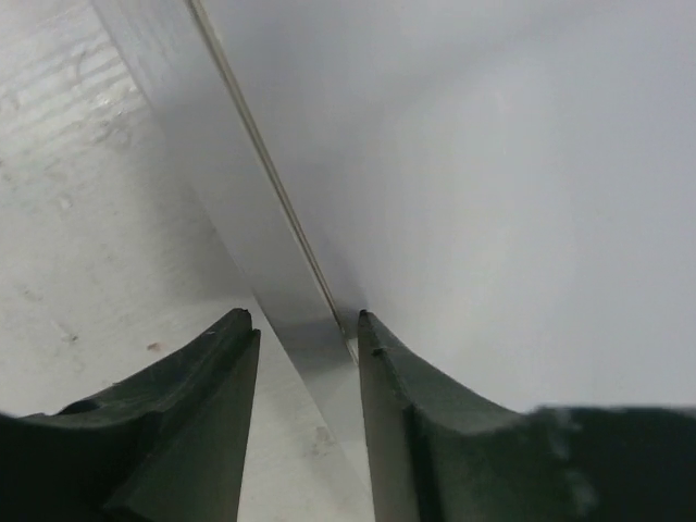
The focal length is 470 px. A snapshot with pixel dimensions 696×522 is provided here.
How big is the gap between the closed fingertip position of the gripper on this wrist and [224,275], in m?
0.03

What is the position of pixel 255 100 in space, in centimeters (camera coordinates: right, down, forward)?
(-2.5, -4.3, 12.6)

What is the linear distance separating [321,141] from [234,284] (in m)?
0.06

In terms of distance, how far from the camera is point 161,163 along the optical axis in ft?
0.44

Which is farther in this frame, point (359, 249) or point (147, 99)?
point (359, 249)

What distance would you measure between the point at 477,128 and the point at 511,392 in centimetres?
11.9

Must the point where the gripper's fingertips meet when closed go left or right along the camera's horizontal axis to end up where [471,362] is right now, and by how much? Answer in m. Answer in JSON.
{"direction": "right", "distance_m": 0.064}

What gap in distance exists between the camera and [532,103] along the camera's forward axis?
14.9 centimetres

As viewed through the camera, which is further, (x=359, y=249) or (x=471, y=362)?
(x=471, y=362)

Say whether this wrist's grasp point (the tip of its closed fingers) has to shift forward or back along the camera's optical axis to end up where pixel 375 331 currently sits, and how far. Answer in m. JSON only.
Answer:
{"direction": "back", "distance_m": 0.028}

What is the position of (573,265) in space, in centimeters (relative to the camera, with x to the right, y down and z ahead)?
(8.6, 0.2, 18.5)

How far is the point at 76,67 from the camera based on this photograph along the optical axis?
119mm

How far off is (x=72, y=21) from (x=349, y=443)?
171mm

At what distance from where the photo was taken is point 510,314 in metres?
0.19

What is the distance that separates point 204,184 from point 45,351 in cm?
8.3

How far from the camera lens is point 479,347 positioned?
191mm

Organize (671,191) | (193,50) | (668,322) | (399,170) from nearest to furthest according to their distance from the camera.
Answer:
(193,50) → (399,170) → (671,191) → (668,322)

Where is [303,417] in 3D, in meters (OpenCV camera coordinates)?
(-0.018, 0.063, 0.189)

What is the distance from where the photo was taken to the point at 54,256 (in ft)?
0.45

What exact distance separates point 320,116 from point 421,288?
72 mm

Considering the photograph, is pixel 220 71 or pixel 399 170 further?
pixel 399 170

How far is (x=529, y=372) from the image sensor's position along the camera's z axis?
8.08 inches

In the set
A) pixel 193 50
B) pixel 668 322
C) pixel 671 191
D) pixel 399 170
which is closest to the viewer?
pixel 193 50

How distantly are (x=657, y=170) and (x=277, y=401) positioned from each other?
0.540 ft

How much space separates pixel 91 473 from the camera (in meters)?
0.05

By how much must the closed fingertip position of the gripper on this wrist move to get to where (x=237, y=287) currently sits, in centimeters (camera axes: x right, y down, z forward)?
(-2.4, -1.0, 0.9)

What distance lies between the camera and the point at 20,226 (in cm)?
13.2
